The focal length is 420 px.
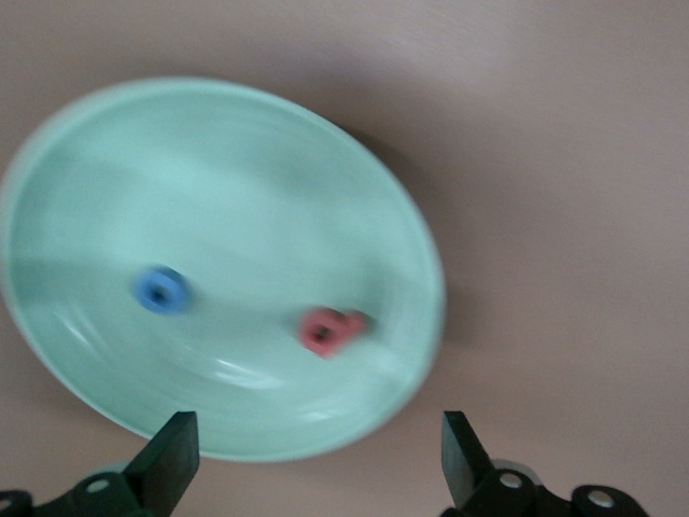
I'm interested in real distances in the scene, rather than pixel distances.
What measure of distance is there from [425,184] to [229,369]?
14.5cm

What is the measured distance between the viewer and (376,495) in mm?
289

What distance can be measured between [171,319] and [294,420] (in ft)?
0.290

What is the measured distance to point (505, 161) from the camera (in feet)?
0.609

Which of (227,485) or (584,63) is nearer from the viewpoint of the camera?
(584,63)

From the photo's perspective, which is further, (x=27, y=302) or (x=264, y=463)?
(x=264, y=463)

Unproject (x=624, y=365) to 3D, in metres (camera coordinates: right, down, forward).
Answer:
(0.158, 0.058, 0.236)

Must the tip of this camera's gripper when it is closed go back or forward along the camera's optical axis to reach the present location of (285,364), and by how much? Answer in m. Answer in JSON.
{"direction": "forward", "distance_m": 0.065}

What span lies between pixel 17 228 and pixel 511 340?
24.1 centimetres

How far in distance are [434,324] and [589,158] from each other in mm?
101

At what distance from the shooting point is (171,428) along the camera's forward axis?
0.134 meters

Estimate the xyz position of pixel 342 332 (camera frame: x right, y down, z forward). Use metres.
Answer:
(-0.003, 0.035, 0.215)

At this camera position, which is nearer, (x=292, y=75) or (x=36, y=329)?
(x=292, y=75)

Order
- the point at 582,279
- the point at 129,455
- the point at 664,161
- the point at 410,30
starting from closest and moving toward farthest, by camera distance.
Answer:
the point at 410,30 < the point at 664,161 < the point at 582,279 < the point at 129,455

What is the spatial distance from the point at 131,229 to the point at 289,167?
8.2 centimetres

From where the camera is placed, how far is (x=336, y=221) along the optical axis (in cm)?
19.3

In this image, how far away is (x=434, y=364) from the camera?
0.237 m

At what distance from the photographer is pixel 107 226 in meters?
0.191

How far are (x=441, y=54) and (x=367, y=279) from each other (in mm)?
103

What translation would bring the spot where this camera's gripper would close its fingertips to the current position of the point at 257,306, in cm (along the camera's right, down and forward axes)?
(-3.6, -4.0, 5.0)

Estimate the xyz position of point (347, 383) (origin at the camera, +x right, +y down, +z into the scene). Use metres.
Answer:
(0.000, 0.066, 0.228)

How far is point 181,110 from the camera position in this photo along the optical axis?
159 millimetres

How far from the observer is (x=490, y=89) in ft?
0.566

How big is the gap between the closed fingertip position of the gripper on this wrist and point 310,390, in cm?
7.1

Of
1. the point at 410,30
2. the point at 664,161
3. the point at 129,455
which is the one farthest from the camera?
the point at 129,455

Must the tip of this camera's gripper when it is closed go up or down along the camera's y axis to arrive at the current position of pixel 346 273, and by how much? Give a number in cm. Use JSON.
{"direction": "up", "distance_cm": 5.7}

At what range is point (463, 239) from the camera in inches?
7.99
